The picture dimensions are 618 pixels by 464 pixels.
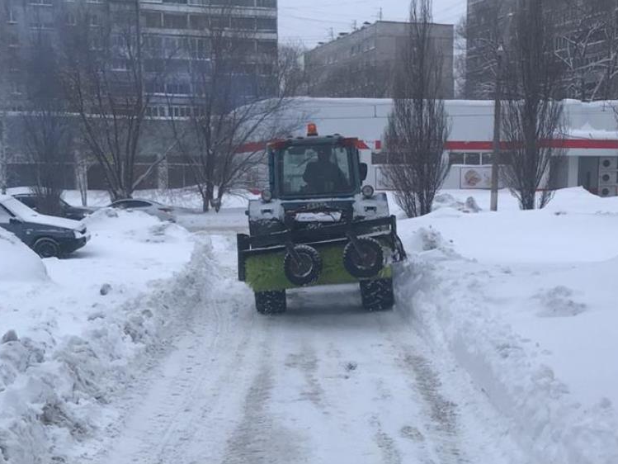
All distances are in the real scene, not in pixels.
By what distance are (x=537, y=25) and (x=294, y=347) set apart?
17794 millimetres

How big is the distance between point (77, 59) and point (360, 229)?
90.2 feet

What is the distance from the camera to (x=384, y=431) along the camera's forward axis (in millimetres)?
6178

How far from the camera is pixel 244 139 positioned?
129 ft

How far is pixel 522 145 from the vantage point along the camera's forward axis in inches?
999

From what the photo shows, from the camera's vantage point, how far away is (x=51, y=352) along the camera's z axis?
7.22 metres

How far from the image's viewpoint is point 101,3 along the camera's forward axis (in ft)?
203

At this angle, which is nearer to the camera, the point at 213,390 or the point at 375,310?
the point at 213,390

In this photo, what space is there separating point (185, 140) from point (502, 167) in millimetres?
17844

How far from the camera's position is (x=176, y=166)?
42.6 metres

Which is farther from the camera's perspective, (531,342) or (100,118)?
(100,118)

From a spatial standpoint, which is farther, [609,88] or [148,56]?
[609,88]

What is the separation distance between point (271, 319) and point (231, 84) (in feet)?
95.4

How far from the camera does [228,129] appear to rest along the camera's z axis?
3902 centimetres

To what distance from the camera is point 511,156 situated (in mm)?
26134

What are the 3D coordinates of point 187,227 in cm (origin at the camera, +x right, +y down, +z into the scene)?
(-496, -19, 3269)

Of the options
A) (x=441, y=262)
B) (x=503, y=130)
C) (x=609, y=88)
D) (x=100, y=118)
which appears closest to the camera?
(x=441, y=262)

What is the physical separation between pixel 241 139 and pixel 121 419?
110 feet

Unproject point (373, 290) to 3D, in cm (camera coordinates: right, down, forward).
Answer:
(93, 84, 1138)

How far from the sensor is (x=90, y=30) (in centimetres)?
3700

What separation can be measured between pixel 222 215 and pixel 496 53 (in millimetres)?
16122

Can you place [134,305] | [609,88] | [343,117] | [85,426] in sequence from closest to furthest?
[85,426], [134,305], [343,117], [609,88]

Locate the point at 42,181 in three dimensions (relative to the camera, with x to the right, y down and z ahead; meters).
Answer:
(-11.01, -2.11, 33.16)
